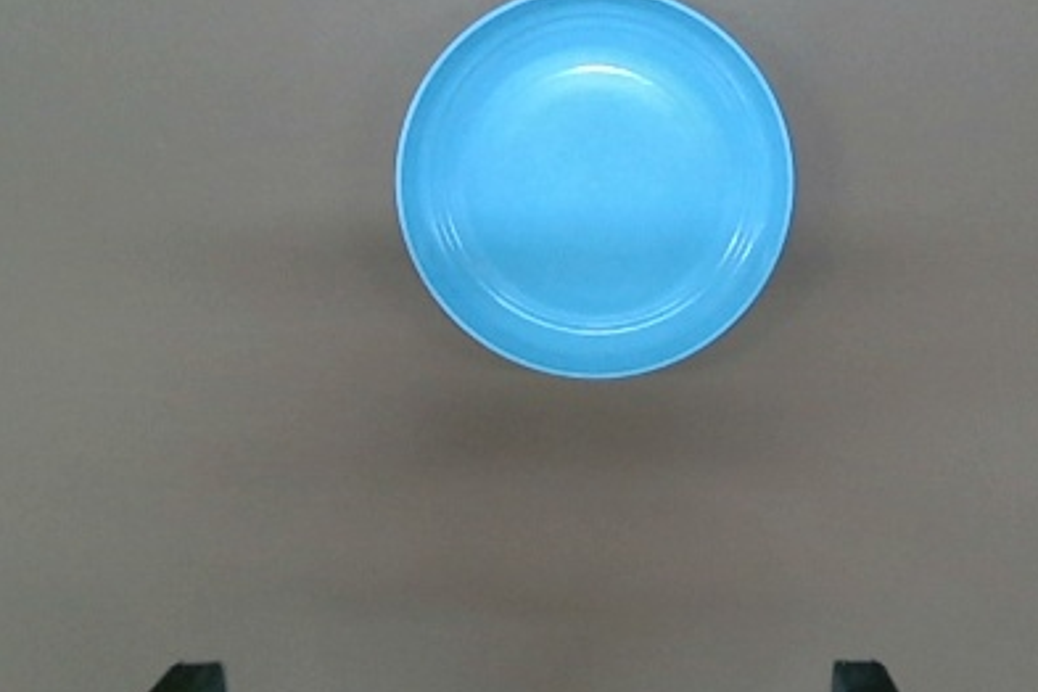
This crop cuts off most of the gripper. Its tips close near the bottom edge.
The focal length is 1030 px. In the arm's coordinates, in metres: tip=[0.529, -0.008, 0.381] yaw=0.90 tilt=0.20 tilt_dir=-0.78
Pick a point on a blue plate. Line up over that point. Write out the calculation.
Blue plate: pixel (595, 180)
Where the gripper would land: (591, 208)
Gap right in the picture ~ 0.002 m
Gap up in the picture ~ 0.013 m
Picture right, in the arm's axes = (cos(yaw), sin(yaw)) = (cos(0.90), sin(0.90)) = (0.622, 0.783)
Picture up, in the arm's axes = (-sin(yaw), cos(yaw)) = (-0.783, 0.622)
Move = gap right * picture right + gap up * picture up = 0.002 * (0.622, 0.783) + 0.013 * (-0.783, 0.622) = (-0.009, 0.010) m
Target = tip + move = (0.529, -0.008) + (-0.009, 0.010) = (0.520, 0.002) m
Distance to move = sqrt((-0.009)**2 + 0.010**2) = 0.013 m
Lined up before moving (within 0.02 m)? 0.013 < 0.02, so yes
